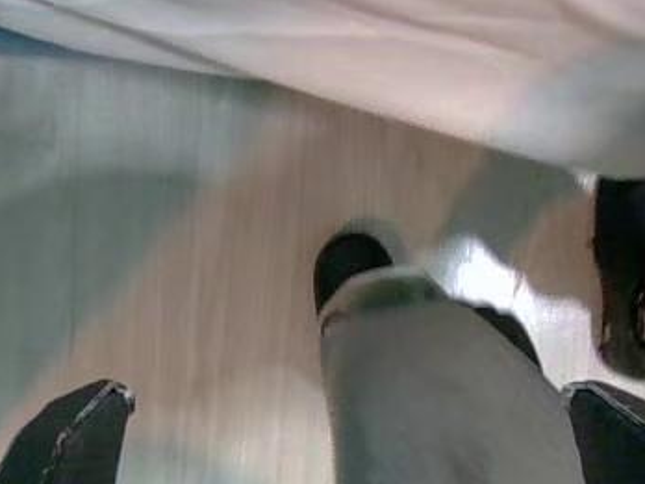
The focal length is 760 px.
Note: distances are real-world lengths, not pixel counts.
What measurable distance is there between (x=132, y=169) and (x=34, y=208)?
3.43 inches

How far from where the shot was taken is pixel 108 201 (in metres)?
0.613

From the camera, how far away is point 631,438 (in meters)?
0.095

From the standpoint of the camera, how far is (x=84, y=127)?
604 mm

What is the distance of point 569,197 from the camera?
0.623 metres

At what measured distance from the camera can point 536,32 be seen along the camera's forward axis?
0.746 ft

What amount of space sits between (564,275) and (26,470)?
0.593 meters

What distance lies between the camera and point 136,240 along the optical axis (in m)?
0.617

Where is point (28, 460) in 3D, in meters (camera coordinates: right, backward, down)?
(-0.033, -0.083, 0.025)

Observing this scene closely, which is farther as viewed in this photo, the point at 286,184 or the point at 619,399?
the point at 286,184

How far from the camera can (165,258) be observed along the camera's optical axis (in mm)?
617

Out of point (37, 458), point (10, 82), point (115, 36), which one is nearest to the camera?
point (37, 458)

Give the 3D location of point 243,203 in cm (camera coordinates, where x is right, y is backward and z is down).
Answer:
(-6.4, -61.4, -3.1)

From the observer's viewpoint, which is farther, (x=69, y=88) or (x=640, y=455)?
(x=69, y=88)

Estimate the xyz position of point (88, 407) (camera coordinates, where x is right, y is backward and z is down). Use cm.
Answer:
(-3.0, -9.6, 2.1)

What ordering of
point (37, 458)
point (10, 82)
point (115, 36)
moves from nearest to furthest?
point (37, 458), point (115, 36), point (10, 82)

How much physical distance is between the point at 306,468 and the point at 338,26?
0.473 meters

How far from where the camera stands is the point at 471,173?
2.024 feet

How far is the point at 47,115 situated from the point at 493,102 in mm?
432

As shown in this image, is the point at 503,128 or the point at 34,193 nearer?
the point at 503,128

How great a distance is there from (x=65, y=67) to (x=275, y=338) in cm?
27.4

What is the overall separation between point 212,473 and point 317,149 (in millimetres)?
288

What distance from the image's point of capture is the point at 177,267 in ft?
2.025
